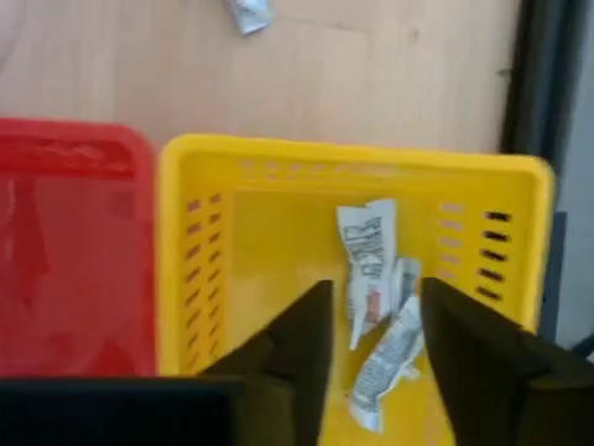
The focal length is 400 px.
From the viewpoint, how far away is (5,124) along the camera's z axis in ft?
0.33

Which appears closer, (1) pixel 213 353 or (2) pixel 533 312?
(2) pixel 533 312

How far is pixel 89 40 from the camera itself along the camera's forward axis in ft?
0.49

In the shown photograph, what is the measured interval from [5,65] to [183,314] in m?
0.11

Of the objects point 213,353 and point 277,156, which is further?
point 213,353

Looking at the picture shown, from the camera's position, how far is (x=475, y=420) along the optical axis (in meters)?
0.07

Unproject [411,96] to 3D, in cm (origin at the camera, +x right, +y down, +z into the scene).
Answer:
(4.8, -5.3, 16.2)

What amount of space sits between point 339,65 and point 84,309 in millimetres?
137

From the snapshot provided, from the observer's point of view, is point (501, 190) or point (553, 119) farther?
point (553, 119)

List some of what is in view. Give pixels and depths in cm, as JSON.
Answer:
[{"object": "yellow bin", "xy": [249, 223], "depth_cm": 16.2}]

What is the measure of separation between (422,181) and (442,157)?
2.6 cm

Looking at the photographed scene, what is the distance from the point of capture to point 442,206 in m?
0.16

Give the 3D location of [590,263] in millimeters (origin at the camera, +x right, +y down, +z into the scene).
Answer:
(144, 20, 182)

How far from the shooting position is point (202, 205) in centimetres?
13.1

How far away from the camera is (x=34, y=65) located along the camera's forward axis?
14.9 centimetres

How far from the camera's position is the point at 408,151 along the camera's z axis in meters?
0.11

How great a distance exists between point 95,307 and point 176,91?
3.46 inches

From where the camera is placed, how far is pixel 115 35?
150 mm
